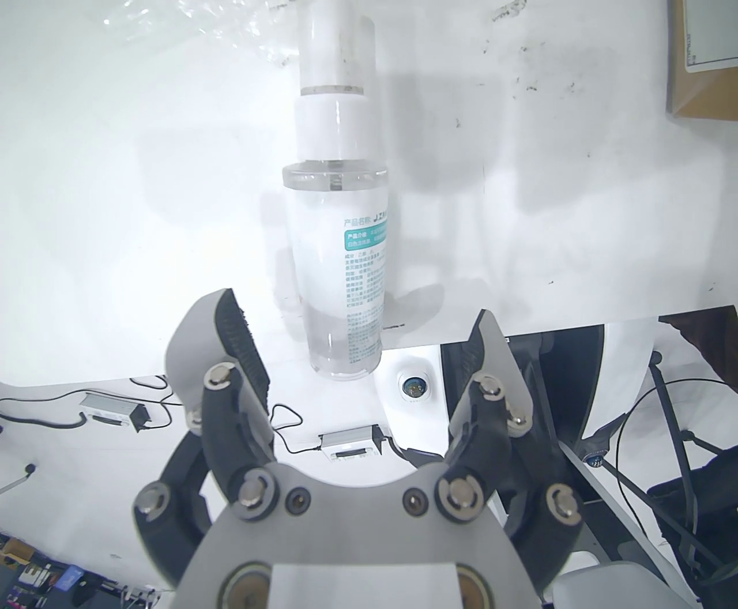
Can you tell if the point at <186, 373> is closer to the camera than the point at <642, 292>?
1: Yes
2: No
1

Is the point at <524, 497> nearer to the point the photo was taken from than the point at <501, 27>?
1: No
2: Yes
2

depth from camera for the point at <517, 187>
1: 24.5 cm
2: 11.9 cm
2

